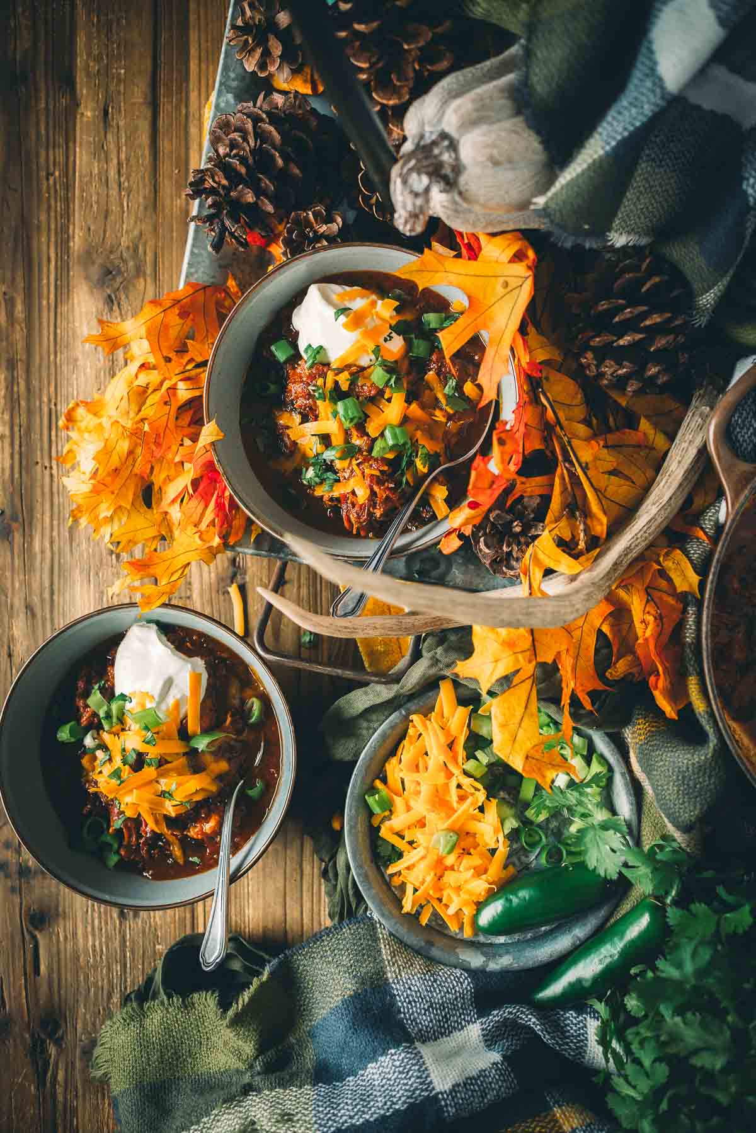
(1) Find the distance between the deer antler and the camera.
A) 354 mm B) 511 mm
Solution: B)
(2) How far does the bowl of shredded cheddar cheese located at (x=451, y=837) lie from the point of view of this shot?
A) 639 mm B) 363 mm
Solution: A)
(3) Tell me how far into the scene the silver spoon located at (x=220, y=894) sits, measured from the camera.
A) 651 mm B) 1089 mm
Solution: A)
